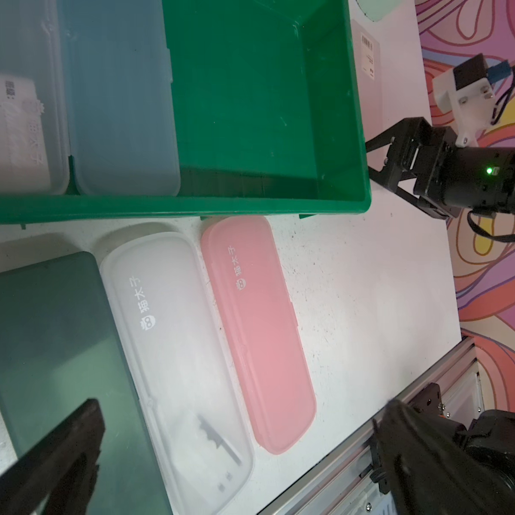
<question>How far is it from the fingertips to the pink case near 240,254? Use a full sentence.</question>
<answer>From the end effector fingertips to the pink case near 240,254 it is 176 mm.</answer>
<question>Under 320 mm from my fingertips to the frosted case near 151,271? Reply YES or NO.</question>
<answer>YES</answer>
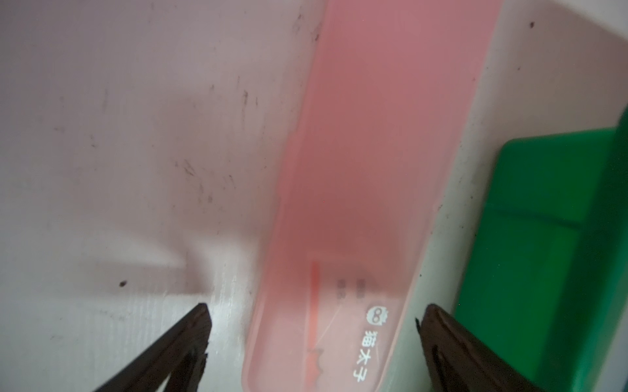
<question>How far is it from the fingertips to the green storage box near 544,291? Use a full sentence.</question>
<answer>From the end effector fingertips to the green storage box near 544,291 it is 97 mm.</answer>
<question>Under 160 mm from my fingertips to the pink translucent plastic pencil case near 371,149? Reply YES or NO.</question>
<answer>YES</answer>
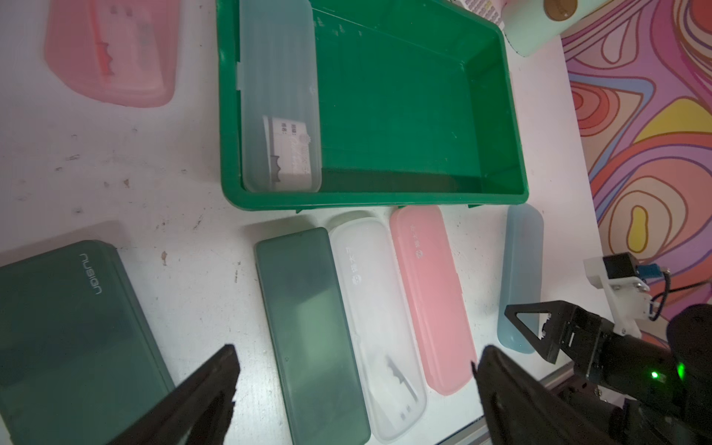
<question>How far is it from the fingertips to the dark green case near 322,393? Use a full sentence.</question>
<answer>From the end effector fingertips to the dark green case near 322,393 it is 161 mm.</answer>
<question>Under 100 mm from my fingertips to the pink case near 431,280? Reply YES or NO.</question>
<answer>NO</answer>
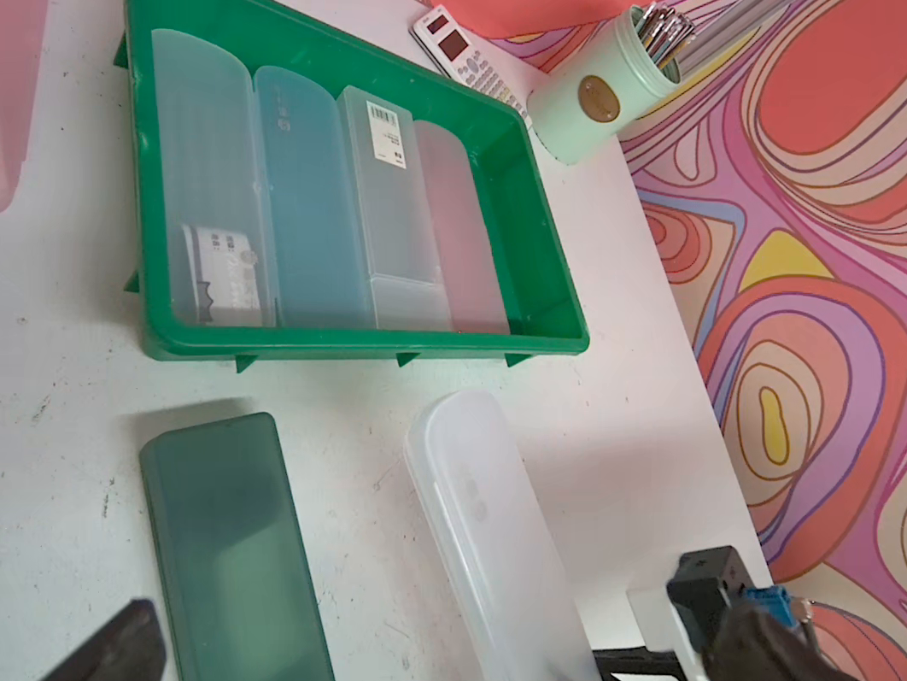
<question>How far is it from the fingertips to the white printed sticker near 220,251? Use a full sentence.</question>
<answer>From the end effector fingertips to the white printed sticker near 220,251 it is 280 mm.</answer>
